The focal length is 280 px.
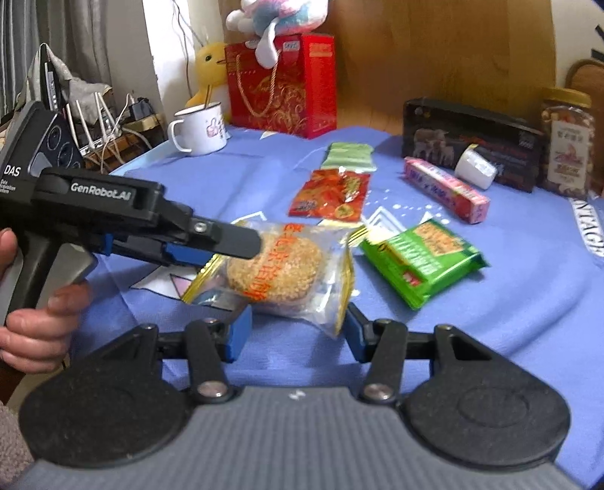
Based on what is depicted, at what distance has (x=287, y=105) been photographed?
46.2cm

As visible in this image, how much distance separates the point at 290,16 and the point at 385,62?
190mm

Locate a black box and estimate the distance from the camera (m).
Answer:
(471, 141), 0.294 m

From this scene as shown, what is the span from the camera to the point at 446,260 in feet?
0.55

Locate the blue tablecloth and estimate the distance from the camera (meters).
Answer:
(264,176), 0.335 meters

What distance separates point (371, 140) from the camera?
0.43m

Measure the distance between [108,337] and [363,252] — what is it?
0.20m

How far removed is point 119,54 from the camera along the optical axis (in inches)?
26.03

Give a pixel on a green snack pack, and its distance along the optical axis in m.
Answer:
(422, 256), 0.176 m

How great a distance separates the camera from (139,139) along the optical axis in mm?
681

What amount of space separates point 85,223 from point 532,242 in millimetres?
327

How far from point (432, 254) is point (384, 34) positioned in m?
0.44

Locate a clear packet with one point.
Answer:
(279,270)

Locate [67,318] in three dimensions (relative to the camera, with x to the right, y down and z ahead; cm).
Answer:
(-14.3, 4.9, 13.0)

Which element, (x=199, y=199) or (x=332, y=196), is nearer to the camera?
(x=332, y=196)

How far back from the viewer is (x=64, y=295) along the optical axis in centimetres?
12.6

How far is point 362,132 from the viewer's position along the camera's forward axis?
471mm

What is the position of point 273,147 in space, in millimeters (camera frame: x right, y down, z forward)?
(-33, -151, 431)

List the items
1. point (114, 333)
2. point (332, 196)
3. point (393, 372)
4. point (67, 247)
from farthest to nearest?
point (332, 196), point (114, 333), point (67, 247), point (393, 372)

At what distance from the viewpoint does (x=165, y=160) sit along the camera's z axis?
0.47 m

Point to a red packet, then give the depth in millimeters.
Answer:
(332, 194), 276 millimeters

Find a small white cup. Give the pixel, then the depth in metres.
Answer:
(473, 172), 0.279 metres

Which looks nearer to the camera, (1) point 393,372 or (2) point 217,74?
(1) point 393,372
